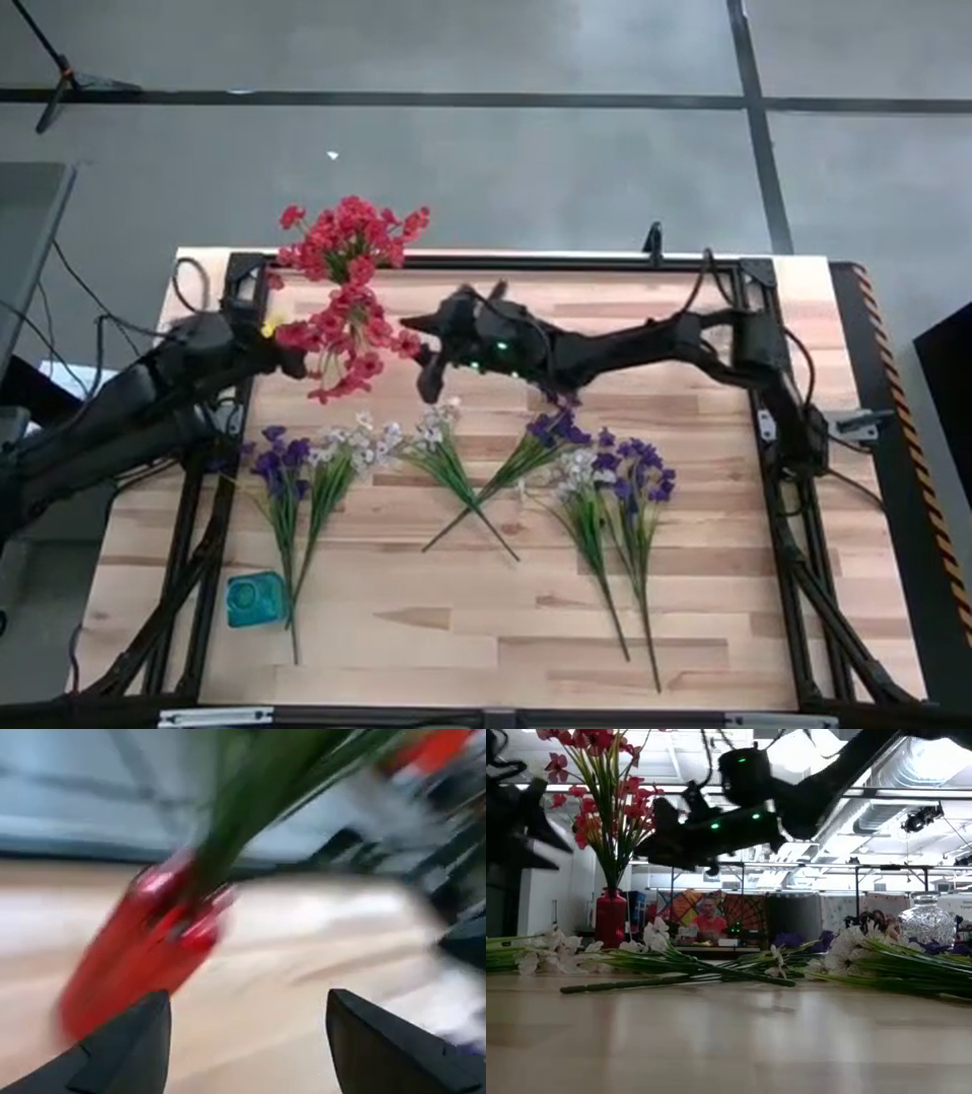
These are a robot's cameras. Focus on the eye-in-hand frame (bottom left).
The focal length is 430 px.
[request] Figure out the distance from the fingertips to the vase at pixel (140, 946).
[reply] 4.0 inches
